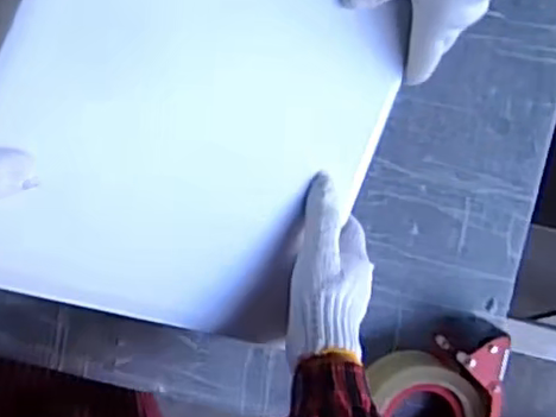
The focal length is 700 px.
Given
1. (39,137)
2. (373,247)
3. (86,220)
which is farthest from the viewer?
(373,247)

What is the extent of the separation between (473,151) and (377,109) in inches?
5.20

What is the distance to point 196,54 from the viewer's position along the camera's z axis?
1.595 feet

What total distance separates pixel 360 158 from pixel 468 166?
13.1 cm

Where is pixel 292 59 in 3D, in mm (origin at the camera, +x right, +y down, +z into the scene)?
(10, -112, 517)

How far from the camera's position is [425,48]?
0.549 meters

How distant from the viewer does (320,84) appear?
0.531m

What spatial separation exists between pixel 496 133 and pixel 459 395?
0.229 m

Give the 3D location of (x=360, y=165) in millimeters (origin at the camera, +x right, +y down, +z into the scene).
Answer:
(64, -36, 573)

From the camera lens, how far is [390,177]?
637 millimetres

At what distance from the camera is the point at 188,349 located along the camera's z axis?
626 mm

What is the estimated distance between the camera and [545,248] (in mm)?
1359

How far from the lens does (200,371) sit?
2.057 ft

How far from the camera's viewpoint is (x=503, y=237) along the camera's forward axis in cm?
65.5

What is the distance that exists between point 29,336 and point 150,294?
14.3cm

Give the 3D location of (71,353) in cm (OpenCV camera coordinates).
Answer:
(-17.8, 12.2, 59.7)

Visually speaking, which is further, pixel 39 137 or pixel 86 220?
pixel 86 220

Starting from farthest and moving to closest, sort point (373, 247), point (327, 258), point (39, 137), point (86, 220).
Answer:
point (373, 247), point (327, 258), point (86, 220), point (39, 137)

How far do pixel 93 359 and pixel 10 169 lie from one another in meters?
0.274

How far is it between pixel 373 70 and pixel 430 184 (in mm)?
141

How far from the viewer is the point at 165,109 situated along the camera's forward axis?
1.605 feet

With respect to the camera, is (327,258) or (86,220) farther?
(327,258)
